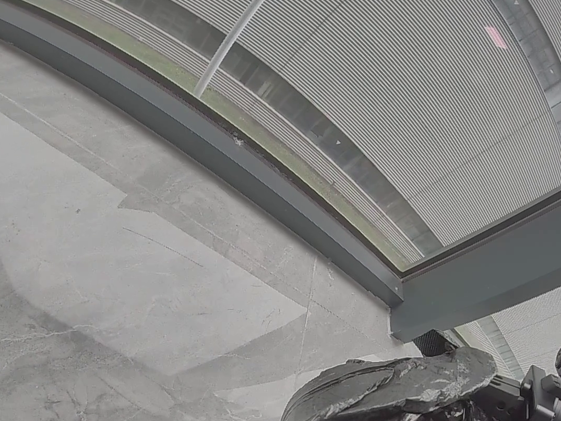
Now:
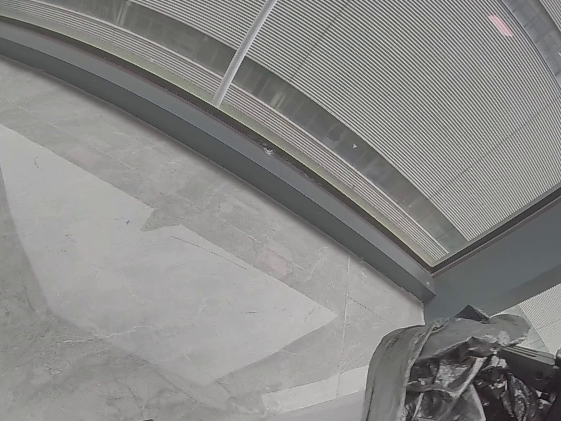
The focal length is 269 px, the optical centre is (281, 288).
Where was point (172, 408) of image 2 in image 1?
[112, 414]
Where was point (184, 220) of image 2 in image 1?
[139, 211]
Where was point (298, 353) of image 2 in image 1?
[252, 359]
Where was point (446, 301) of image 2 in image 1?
[414, 308]
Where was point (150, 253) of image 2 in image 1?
[98, 246]
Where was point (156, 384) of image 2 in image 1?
[97, 387]
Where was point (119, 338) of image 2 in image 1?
[60, 337]
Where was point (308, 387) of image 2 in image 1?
[261, 395]
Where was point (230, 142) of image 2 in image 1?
[198, 130]
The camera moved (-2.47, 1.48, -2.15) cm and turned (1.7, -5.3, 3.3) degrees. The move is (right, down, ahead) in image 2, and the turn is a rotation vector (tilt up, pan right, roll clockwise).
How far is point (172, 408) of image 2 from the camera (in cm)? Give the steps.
In image 1: (112, 414)
Lens distortion: too large to triangulate
Depth by eye ~ 26.3 cm
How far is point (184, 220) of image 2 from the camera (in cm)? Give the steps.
In image 1: (139, 211)
Lens distortion: too large to triangulate
Depth by eye ~ 36.7 cm
